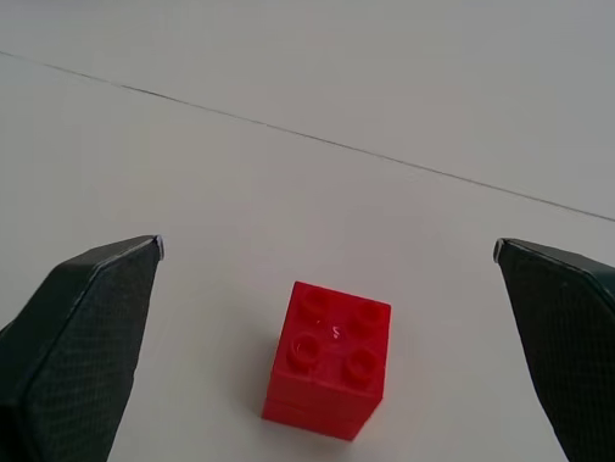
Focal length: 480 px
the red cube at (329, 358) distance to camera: 132 millimeters
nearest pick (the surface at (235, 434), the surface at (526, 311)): the surface at (526, 311)
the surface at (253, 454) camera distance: 143 millimeters
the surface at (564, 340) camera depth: 77 millimeters
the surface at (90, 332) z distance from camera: 68 millimeters
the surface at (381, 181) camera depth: 240 millimeters
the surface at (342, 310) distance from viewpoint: 141 millimeters
